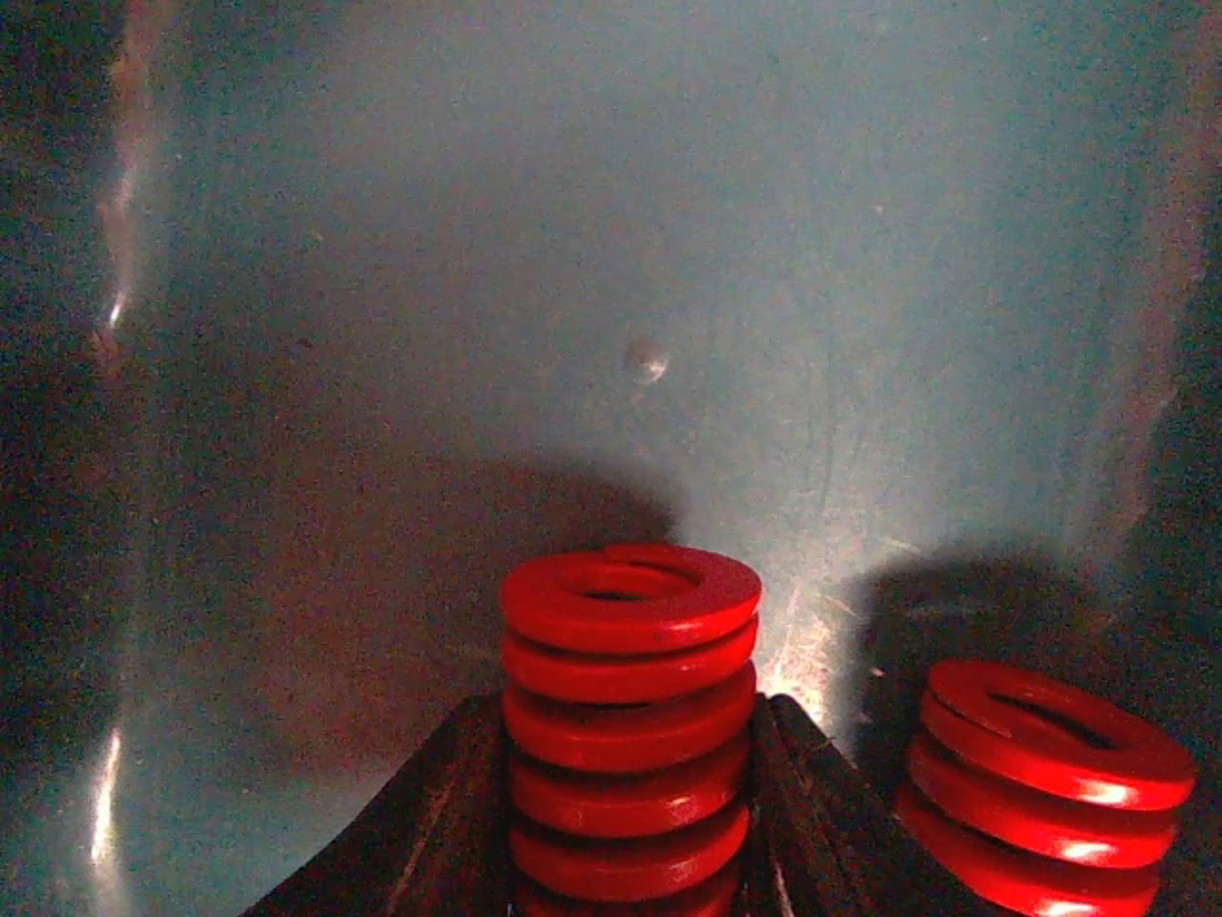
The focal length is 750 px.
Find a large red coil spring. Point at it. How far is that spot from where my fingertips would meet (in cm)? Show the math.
Where the fingertips would meet: at (629, 729), depth ≈ 9.5 cm
Large red coil spring: at (631, 639), depth ≈ 7.3 cm
Ahead = object depth − fingertip depth = 7.3 − 9.5 = -2.2 cm
Right of the fingertips ≈ 0.0 cm
Down from the fingertips ≈ -1.7 cm
Straight-line distance = √(ahead² + right² + down²) = √((-2.2)² + 0.0² + (-1.7)²) = 2.8 cm
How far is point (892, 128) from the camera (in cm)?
9.6
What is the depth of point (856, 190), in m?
0.097
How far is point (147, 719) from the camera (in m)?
0.102
